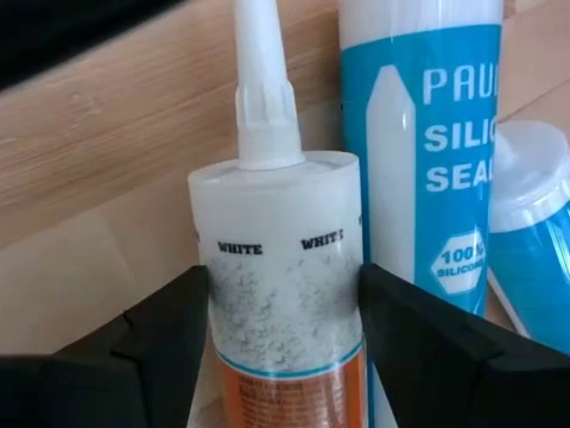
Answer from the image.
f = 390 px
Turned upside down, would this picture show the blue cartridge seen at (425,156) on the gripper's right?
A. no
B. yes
A
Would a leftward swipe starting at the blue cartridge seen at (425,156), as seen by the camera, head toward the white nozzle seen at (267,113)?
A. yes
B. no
A
